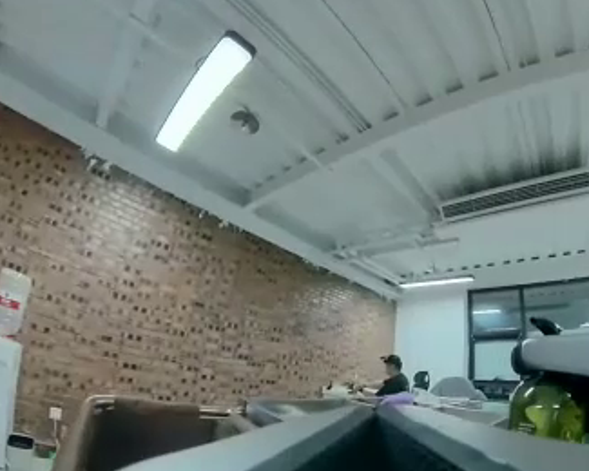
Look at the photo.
What is the true 3D distance from pixel [488, 283] to pixel [450, 269]? Round it.
Answer: 0.9 m
Tell me the distance between pixel [196, 165] and pixel [435, 250]. Round it.
Answer: 4.0 m
I want to know how far pixel [368, 319] is from the camera. Round it.
Answer: 5.7 m
So how far away from us is pixel [147, 209] in this picture? Round it.
Answer: 3.4 m
In this image, is pixel [412, 321] over 10 m away from the camera?
Answer: no
Say the depth of pixel [435, 250]. Round it.
Answer: 4.3 m
